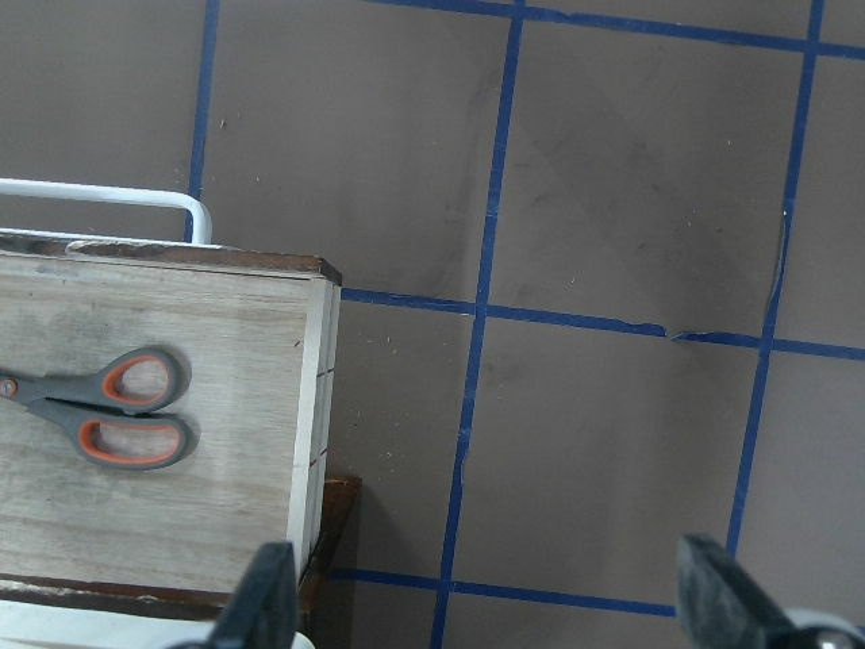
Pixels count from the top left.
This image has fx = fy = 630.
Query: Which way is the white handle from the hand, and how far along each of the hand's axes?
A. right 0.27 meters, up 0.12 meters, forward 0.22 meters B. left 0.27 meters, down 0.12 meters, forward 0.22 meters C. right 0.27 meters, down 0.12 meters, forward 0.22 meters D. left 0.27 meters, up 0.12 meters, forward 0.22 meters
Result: D. left 0.27 meters, up 0.12 meters, forward 0.22 meters
